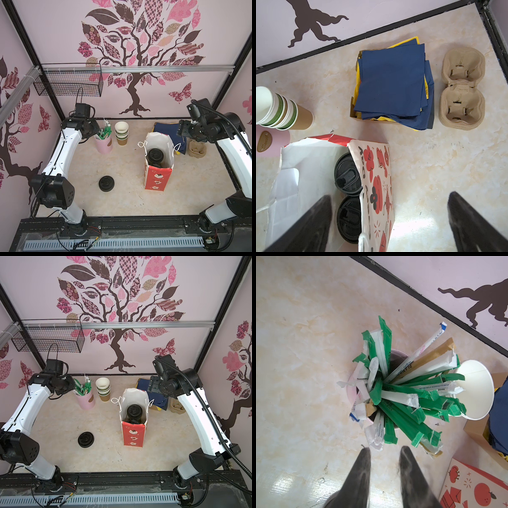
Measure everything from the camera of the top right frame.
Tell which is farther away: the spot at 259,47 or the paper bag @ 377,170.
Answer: spot at 259,47
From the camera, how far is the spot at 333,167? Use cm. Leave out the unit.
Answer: 35.0
